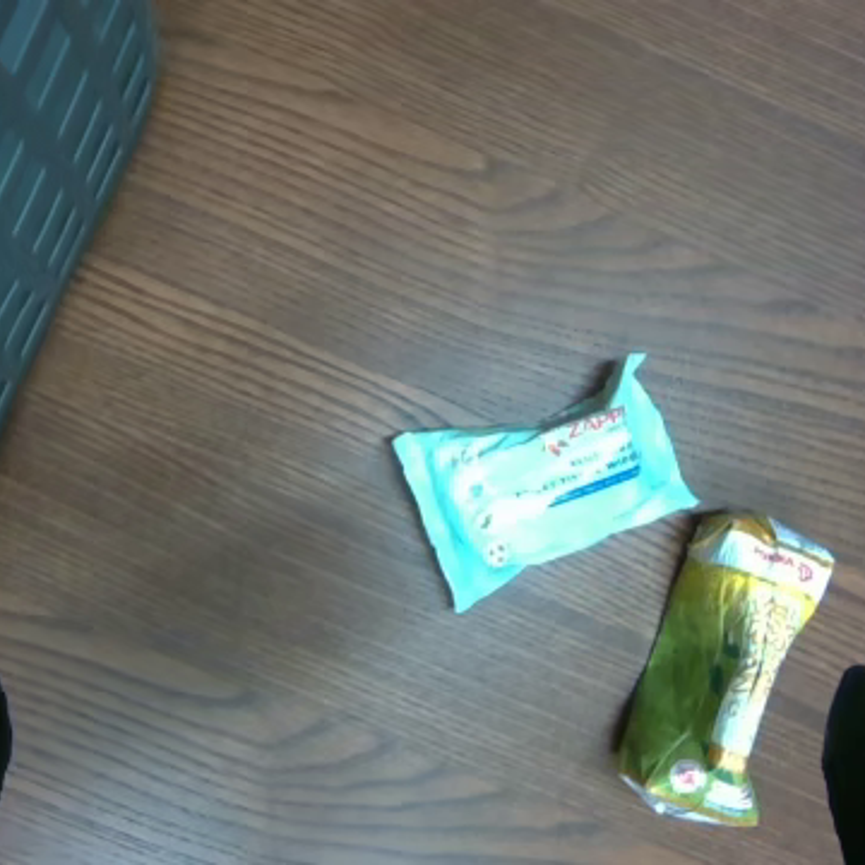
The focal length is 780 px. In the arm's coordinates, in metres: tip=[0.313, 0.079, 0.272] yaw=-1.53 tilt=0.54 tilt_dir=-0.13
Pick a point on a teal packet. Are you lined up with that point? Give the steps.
Teal packet: pixel (527, 491)
Going straight down, the gripper lands at: (341, 551)
Offset right in the image ≈ 0.081 m
Offset up in the image ≈ 0.030 m
Image right, in the arm's axes = (cos(yaw), sin(yaw)) = (cos(-1.53), sin(-1.53)) = (0.041, -0.999)
Image up, in the arm's axes = (-sin(yaw), cos(yaw)) = (0.999, 0.041)
Move = offset right * image right + offset up * image up = 0.081 * (0.041, -0.999) + 0.030 * (0.999, 0.041) = (0.033, -0.080) m
New position = tip + move = (0.313, 0.079) + (0.033, -0.080) = (0.346, -0.001) m
Length of the move = sqrt(0.033^2 + (-0.080)^2) = 0.087 m
Lined up (within 0.02 m)? 0.087 >= 0.02, so no
